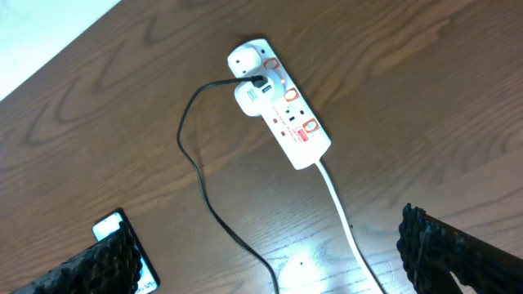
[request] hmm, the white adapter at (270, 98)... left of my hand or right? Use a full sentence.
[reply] The lateral correction needed for the white adapter at (270, 98) is to the right.
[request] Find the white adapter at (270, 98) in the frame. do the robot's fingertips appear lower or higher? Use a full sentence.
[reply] The robot's fingertips are lower in the frame.
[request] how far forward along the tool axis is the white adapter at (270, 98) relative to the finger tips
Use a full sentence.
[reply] Measured along the approach axis, the fingertips are short of the white adapter at (270, 98) by 284 millimeters.
